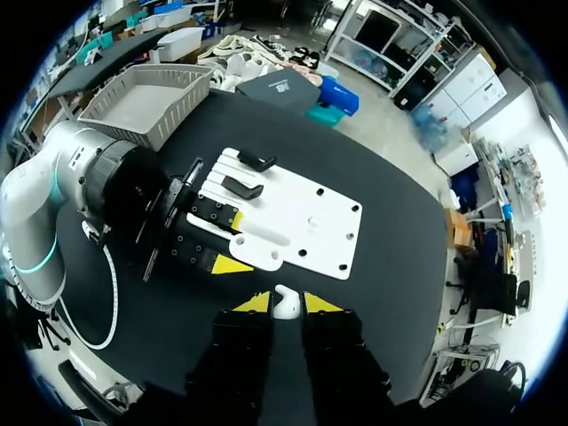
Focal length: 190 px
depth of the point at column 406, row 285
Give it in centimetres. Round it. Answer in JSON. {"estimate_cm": 36}
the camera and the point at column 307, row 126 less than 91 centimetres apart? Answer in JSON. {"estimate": true}
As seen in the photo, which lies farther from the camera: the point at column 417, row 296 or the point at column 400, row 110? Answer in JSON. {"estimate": "point at column 400, row 110"}
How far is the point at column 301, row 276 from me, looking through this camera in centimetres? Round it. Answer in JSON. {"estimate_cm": 31}
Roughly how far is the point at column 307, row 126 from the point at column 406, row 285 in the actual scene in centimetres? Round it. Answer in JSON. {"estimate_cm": 45}
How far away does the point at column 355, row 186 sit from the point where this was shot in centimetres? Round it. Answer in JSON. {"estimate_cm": 39}
